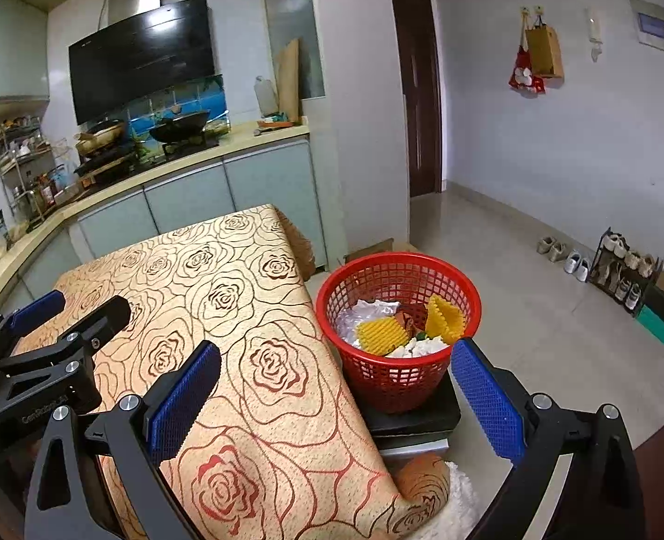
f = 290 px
In terms of distance to the camera, which is greater: the point at (389, 165) or the point at (205, 423)?
1. the point at (205, 423) 2. the point at (389, 165)
Answer: 2
I'm wondering how far the point at (275, 298) is from the point at (109, 226).
1. 108.2 cm 2. 190.3 cm 3. 61.5 cm
Answer: 1
The point at (275, 298) — depth?
1. 20.3 cm 2. 67.3 cm 3. 37.0 cm 4. 122.5 cm
Answer: 3
Camera distance of the point at (446, 391)?
1. 41.4 cm 2. 61.7 cm
Answer: 1
The point at (109, 226) is how far from the camera?
1. 95.1 cm 2. 44.5 cm 3. 203.2 cm
Answer: 1
Compute the depth of the point at (415, 110) in camera coordinates.
1. 191.6 cm 2. 324.8 cm
Answer: 1
How far away does the point at (359, 383) sit from the point where this was shot?
1. 35.1 cm 2. 17.6 cm 3. 70.0 cm
Answer: 1
